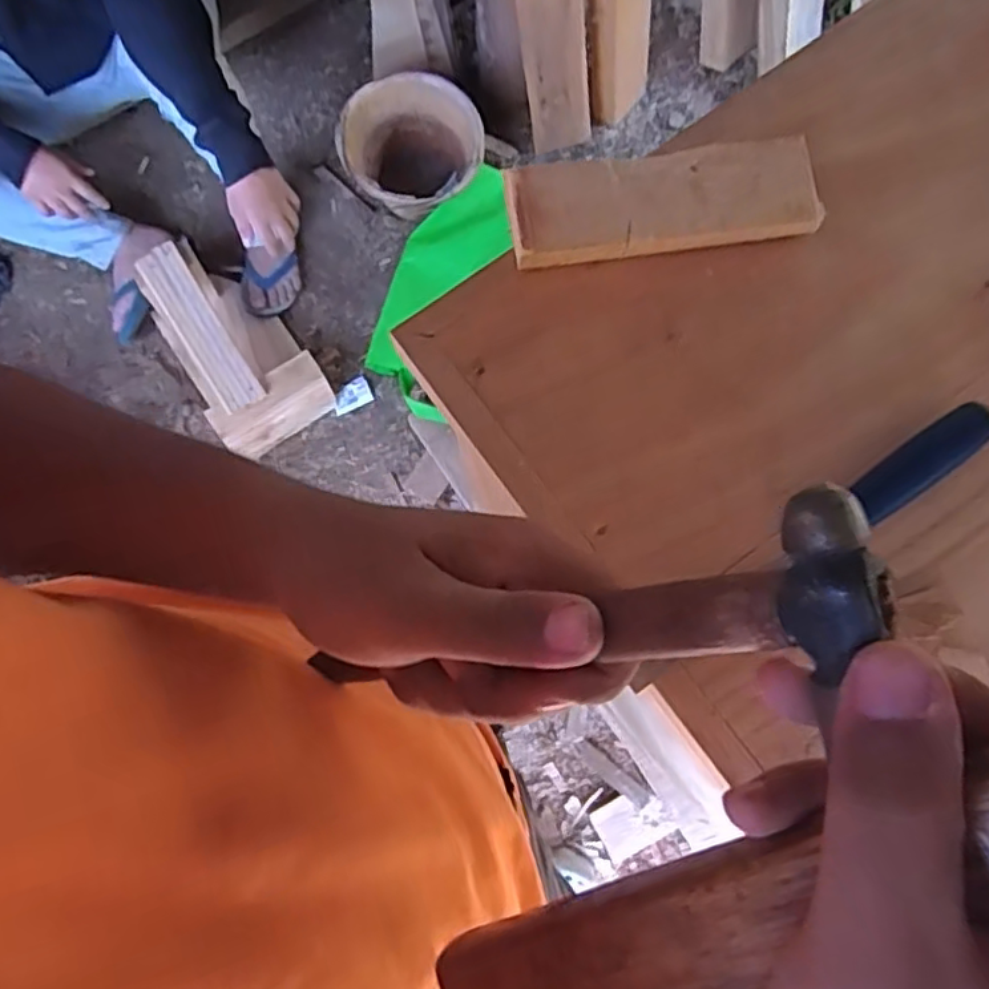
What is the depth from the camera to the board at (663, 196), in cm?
41.5
